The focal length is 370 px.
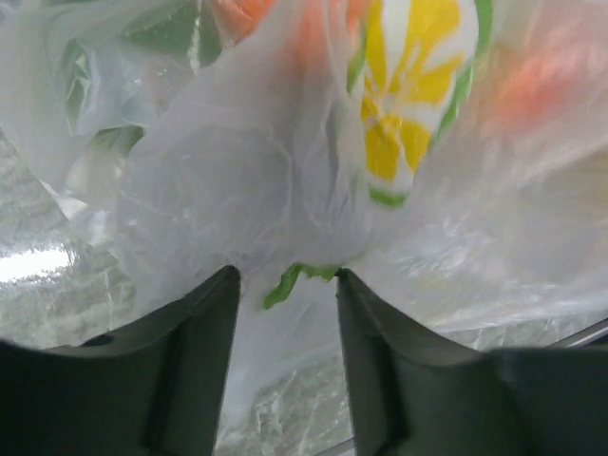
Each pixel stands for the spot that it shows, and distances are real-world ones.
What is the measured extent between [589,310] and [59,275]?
50.0 centimetres

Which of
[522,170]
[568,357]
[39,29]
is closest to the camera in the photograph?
[568,357]

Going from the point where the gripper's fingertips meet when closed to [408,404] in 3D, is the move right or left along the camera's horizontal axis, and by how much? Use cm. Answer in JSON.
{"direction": "right", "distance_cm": 2.1}

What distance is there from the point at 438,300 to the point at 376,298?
200 mm

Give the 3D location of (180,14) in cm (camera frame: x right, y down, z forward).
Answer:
(-5.6, -9.8, 16.7)

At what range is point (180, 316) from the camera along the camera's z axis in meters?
0.092

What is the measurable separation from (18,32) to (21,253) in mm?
98

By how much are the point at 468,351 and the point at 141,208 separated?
0.162m

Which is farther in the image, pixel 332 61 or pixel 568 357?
pixel 332 61

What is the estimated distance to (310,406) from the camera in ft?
0.908

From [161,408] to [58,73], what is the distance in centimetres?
15.6

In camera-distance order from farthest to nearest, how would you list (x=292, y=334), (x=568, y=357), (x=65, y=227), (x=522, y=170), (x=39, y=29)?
(x=522, y=170) → (x=292, y=334) → (x=65, y=227) → (x=39, y=29) → (x=568, y=357)

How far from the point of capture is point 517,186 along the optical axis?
0.284m

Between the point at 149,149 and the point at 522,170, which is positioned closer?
the point at 149,149

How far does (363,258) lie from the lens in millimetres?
247

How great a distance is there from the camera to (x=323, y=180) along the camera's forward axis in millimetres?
203

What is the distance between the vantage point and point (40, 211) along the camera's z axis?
17.6cm

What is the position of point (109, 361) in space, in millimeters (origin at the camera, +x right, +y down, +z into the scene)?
(-28, 19, 53)

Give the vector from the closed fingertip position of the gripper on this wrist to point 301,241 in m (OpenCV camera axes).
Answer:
(0.005, -0.011, 0.063)

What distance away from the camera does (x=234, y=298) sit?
0.456 ft

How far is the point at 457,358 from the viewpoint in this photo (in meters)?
0.039

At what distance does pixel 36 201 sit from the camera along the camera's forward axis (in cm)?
17.4

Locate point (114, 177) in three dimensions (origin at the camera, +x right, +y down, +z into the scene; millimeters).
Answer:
(-91, -26, 179)

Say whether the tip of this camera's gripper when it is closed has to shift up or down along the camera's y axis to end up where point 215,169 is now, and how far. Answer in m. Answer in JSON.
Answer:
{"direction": "up", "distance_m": 0.049}

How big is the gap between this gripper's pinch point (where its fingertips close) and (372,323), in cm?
6.5

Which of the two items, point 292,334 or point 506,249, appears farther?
point 506,249

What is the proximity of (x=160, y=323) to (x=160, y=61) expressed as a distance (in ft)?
0.435
